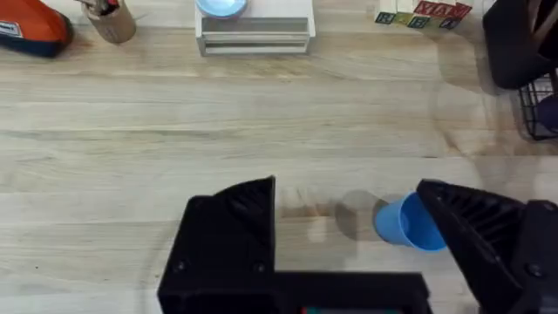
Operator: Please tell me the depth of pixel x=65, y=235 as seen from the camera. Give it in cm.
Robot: 44.4
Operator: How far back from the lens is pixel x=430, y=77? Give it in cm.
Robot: 56.0
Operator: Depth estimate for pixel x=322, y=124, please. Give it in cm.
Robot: 52.0
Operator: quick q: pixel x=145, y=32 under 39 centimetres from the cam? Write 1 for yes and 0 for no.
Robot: 0
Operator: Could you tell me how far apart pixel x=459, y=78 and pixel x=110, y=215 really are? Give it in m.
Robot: 0.617
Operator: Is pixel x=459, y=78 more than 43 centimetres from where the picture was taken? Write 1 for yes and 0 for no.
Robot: 1
